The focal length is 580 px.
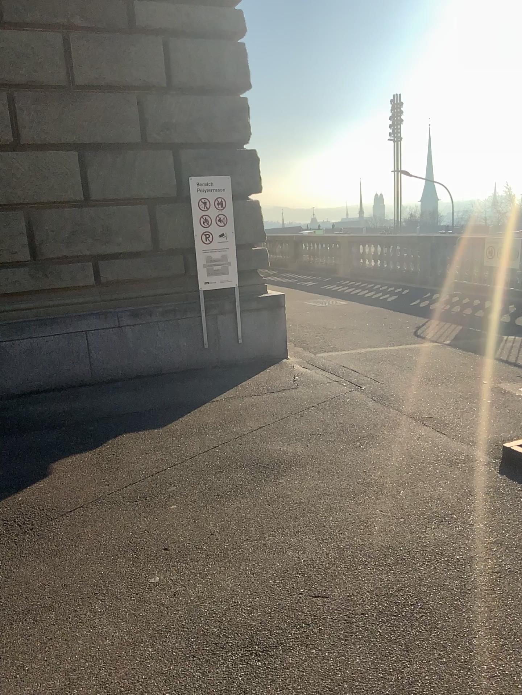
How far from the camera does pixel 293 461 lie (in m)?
3.73

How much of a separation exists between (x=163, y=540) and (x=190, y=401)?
2.20 meters

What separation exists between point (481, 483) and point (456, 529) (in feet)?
1.24

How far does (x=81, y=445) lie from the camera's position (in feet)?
13.6

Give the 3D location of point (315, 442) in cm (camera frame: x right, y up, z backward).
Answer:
(39, -72, -402)

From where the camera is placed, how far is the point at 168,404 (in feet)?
16.1

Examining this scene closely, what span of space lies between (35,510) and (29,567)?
562mm

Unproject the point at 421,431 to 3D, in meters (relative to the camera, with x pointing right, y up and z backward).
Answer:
(1.15, -0.65, -4.11)

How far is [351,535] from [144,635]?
1107 mm

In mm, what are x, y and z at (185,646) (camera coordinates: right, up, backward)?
(-275, -1127, -2121)

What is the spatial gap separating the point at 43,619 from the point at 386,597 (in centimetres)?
138

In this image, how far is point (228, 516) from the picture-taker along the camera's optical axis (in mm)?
3070

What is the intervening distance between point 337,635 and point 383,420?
7.73 feet

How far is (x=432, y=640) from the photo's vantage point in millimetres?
2111

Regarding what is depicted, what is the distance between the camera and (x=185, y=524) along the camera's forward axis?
2998mm

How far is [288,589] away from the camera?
96.1 inches

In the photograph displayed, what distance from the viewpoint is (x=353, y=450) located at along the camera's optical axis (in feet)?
12.7

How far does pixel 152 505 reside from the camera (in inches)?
126
